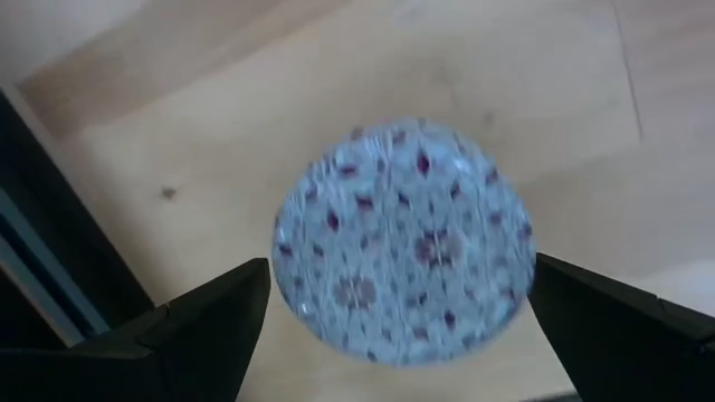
fingers to the pale blue patterned tin seen at 403,241 how far
A) 0.042 meters
B) 0.024 meters

B)

